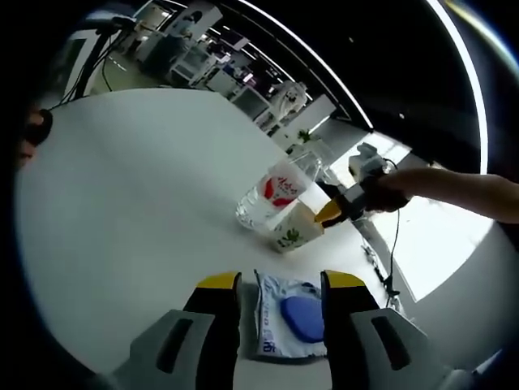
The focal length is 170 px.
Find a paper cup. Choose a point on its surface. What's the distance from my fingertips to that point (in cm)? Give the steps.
Where the fingertips would meet: pixel (273, 266), depth: about 12.4 cm
Paper cup: pixel (298, 227), depth: about 27.3 cm
Forward = object depth - fingertip depth = 27.3 - 12.4 = 14.9 cm
Right of the fingertips: about 3.7 cm
Down from the fingertips: about -0.6 cm
Total distance = sqrt(forward^2 + right^2 + down^2) = sqrt(14.9^2 + 3.7^2 + (-0.6)^2) = 15.4 cm
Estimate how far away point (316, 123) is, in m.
5.22
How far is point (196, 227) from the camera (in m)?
0.19
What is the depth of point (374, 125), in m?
3.84
